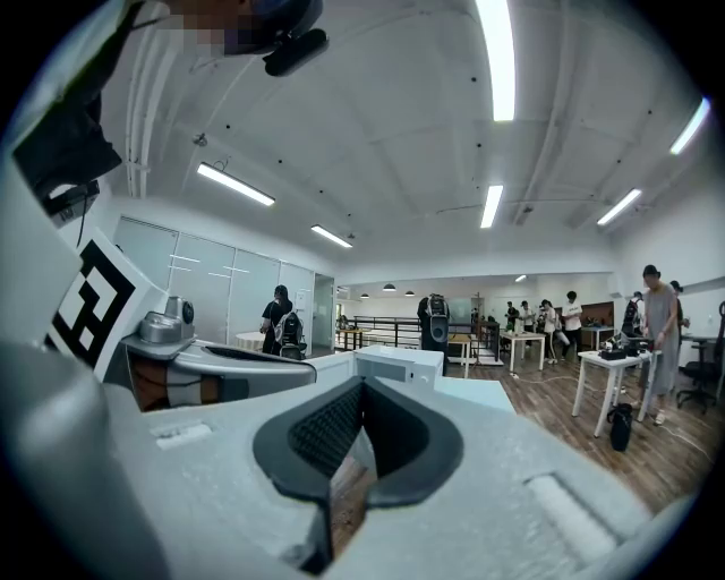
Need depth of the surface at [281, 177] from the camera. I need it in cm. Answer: Roughly 259.6 cm from the viewpoint.
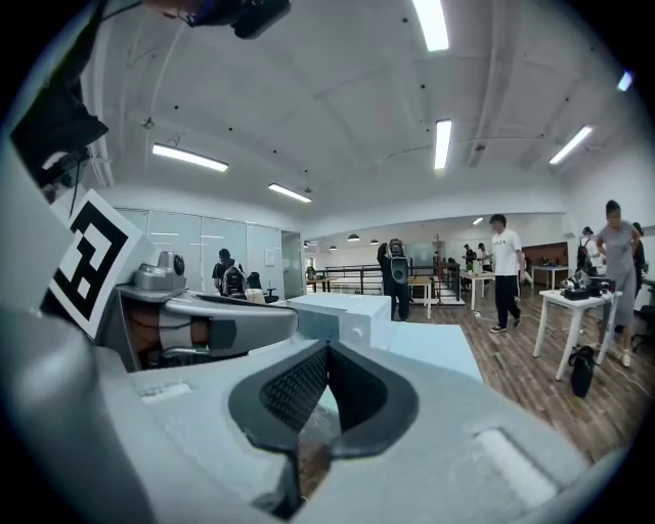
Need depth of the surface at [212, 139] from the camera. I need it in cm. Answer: Roughly 193.0 cm from the viewpoint.
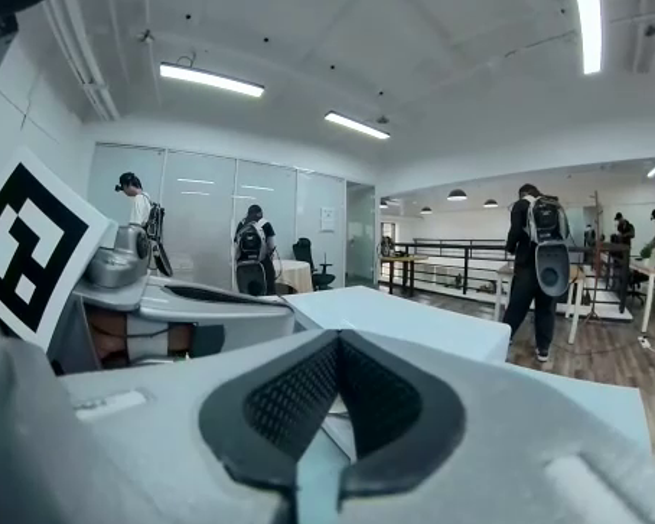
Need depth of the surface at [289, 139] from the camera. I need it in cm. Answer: Roughly 340.7 cm from the viewpoint.
